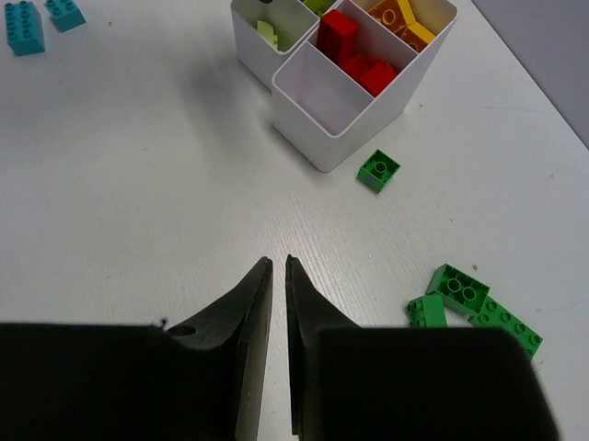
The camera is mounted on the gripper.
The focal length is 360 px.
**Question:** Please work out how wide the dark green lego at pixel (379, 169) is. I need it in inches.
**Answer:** Maybe 1.2 in.

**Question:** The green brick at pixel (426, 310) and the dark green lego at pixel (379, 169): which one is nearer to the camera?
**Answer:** It looks like the green brick is nearer.

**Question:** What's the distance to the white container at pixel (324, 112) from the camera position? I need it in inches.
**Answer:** That's 15.9 in.

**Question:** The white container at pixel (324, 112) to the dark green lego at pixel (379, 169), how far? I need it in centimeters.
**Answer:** About 8.9 cm apart.

